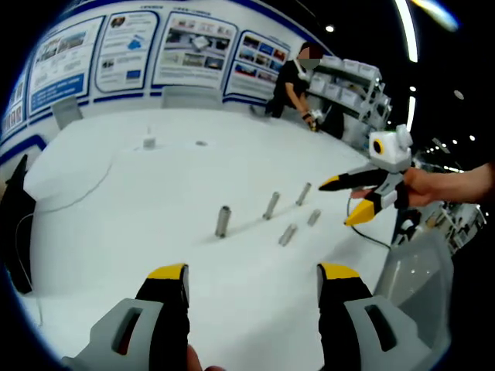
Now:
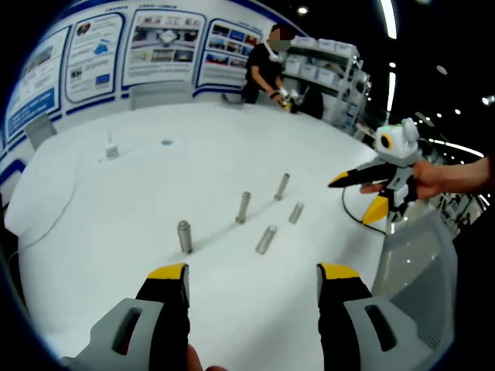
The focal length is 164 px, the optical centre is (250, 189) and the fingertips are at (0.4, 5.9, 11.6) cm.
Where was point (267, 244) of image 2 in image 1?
[288, 239]
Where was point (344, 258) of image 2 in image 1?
[352, 261]
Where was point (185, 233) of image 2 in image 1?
[224, 216]
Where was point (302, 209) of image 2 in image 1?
[318, 216]
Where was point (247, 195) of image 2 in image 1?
[276, 195]
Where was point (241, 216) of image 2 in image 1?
[268, 213]
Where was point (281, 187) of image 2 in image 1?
[303, 194]
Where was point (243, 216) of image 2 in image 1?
[270, 213]
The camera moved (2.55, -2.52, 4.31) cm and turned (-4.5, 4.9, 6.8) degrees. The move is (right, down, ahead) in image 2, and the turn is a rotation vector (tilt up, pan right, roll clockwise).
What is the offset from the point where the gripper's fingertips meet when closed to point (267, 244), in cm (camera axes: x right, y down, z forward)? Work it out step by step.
Same point in image 1: (288, 239)
Lens distortion: small
Corrected for the turn = (288, 239) rotated by (4.5, -4.9, -6.8) degrees = (278, 221)
Disparity in y = 221 − 244 = -23 px
Pixels from centre = 221 − 189 = 32 px
Depth = (focal length × move down − pixels from centre × move ahead) / disparity = (164 × (-2.52) − 32 × 4.31) / (-23) = (-413.28 − 137.92) / (-23) = -551.2 / (-23) = 24.0 cm
Right of the camera ≈ 2.7 cm
Down from the camera ≈ 8.5 cm
Offset = (right, down, depth) − fingertips = (2.7, 8.5, 24.0) − (0.4, 5.9, 11.6) = (2.3, 2.6, 12.4) cm
Would the fingertips close on that exact spot? no
